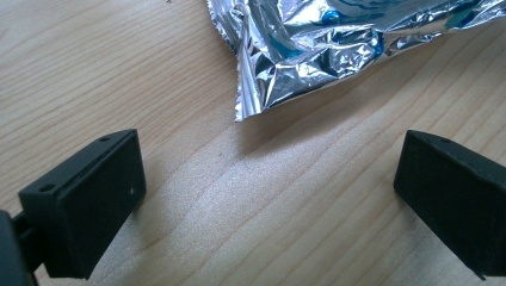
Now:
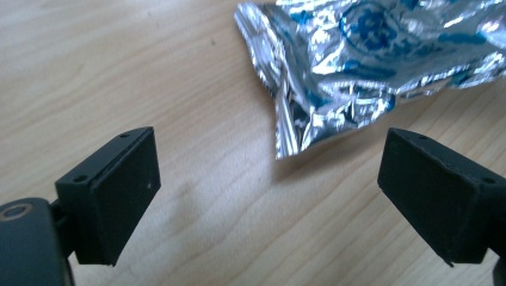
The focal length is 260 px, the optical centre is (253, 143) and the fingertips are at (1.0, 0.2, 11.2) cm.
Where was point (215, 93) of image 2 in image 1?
[169, 57]
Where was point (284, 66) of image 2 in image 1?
[245, 12]
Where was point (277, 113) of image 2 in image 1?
[238, 71]
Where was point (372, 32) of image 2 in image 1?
out of view
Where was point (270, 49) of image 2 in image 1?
[231, 0]
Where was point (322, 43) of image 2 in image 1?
out of view
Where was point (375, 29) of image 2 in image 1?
out of view
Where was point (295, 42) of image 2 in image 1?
out of view
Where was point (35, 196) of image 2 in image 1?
out of view
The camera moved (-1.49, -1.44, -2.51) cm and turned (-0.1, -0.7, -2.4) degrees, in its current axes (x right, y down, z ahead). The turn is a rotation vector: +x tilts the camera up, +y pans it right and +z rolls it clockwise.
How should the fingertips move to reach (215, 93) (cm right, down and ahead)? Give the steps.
In image 1: (169, 57)
Lens distortion: small
With the camera's turn undone = (169, 57) rotated by (0.1, 0.7, 2.4) degrees = (176, 53)
Disparity in y = 53 - 93 = -40 px
Pixels from centre = 53 - 143 = -90 px
Depth = (focal length × move down - pixels from centre × move ahead) / disparity = (260 × (-1.44) - (-90) × (-2.51)) / (-40) = (-374.4 - 225.9) / (-40) = -600.3 / (-40) = 15.0 cm
Right of the camera = (x - centre x) × depth / focal length = (215 - 253) × 15.0 / 260 = -2.2 cm
Down from the camera = (y - centre y) × depth / focal length = (93 - 143) × 15.0 / 260 = -2.9 cm
From the fingertips = (right, down, depth) - fingertips = (-2.2, -2.9, 15.0) - (1.0, 0.2, 11.2) = (-3.2, -3.1, 3.8) cm
Is that point where the fingertips would close? no
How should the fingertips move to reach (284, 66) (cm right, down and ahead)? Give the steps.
In image 1: (245, 12)
Lens distortion: small
With the camera's turn undone = (245, 12) rotated by (0.1, 0.7, 2.4) degrees = (254, 11)
Disparity in y = 11 - 66 = -55 px
Pixels from centre = 11 - 143 = -132 px
Depth = (focal length × move down - pixels from centre × move ahead) / disparity = (260 × (-1.44) - (-132) × (-2.51)) / (-55) = (-374.4 - 331.32) / (-55) = -705.72 / (-55) = 12.8 cm
Right of the camera = (x - centre x) × depth / focal length = (284 - 253) × 12.8 / 260 = 1.5 cm
Down from the camera = (y - centre y) × depth / focal length = (66 - 143) × 12.8 / 260 = -3.8 cm
From the fingertips = (right, down, depth) - fingertips = (1.5, -3.8, 12.8) - (1.0, 0.2, 11.2) = (0.5, -4.0, 1.6) cm
Is that point where the fingertips would close? no
